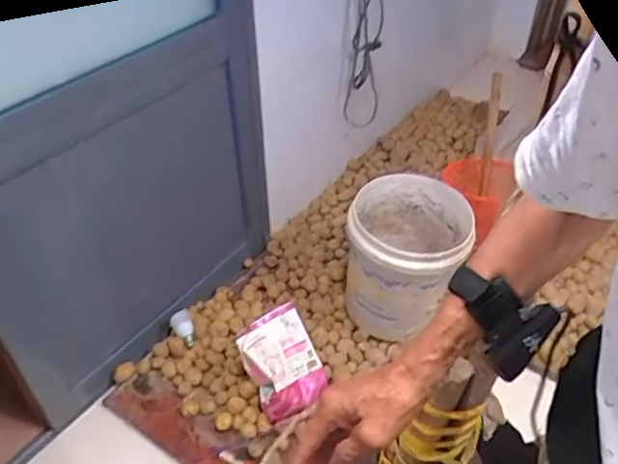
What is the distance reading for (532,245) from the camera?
434 millimetres

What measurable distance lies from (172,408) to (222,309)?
29.2cm

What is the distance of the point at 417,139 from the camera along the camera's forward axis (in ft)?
6.773

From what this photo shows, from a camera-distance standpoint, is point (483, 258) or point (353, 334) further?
point (353, 334)

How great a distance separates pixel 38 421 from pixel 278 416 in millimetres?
633

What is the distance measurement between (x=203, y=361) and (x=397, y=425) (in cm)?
113.3

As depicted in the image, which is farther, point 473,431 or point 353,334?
point 353,334

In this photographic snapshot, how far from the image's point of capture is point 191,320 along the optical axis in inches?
60.07

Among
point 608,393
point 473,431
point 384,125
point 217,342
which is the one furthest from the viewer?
point 384,125

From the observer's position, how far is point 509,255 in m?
0.438

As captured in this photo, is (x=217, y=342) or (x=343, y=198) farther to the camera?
(x=343, y=198)

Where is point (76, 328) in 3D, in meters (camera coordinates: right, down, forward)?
(-0.617, 0.255, 1.519)

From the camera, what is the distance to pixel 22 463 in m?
1.310

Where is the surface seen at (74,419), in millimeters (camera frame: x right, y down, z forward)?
(-601, 480, 1467)

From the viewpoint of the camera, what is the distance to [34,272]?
4.244 ft

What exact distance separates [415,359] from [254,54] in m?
0.996

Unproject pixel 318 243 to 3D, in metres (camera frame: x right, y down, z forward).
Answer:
(0.028, 0.034, 1.745)

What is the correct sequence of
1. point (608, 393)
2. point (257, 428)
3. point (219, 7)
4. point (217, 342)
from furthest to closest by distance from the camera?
point (217, 342) → point (257, 428) → point (219, 7) → point (608, 393)

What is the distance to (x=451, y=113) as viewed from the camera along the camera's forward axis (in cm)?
219.1

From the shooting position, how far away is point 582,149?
0.317 metres

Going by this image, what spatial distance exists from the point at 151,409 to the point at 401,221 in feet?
2.599

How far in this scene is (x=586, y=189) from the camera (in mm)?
334

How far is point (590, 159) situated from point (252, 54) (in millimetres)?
1064
